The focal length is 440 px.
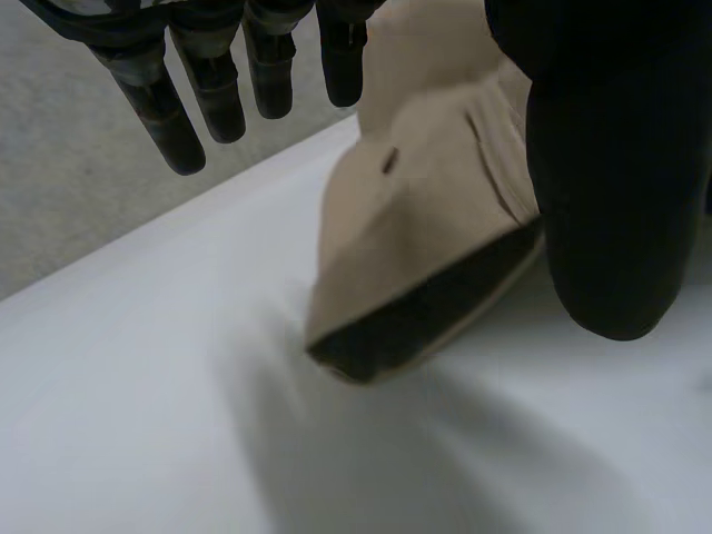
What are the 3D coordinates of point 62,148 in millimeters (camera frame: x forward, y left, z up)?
(579, 394, 164)

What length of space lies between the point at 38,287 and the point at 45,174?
0.152 metres

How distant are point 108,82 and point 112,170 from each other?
116mm

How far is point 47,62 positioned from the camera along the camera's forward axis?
1.791ft

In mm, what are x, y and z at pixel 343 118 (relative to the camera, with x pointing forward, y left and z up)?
(745, 24, 260)

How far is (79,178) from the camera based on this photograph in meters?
0.598

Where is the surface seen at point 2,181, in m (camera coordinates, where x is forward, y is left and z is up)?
(0.561, 0.459, 0.115)

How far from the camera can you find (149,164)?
633mm

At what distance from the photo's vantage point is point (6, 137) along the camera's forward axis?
1.802 feet

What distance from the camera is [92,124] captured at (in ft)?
1.924

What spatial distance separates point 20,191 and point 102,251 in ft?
0.417

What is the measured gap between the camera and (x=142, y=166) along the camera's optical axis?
0.630 meters

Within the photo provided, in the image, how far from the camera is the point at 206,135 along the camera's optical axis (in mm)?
653

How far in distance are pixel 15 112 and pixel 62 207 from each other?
126 mm

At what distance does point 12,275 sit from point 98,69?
303mm

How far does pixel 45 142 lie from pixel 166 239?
0.228m

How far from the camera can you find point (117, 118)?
23.52 inches

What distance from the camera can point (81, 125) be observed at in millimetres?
581
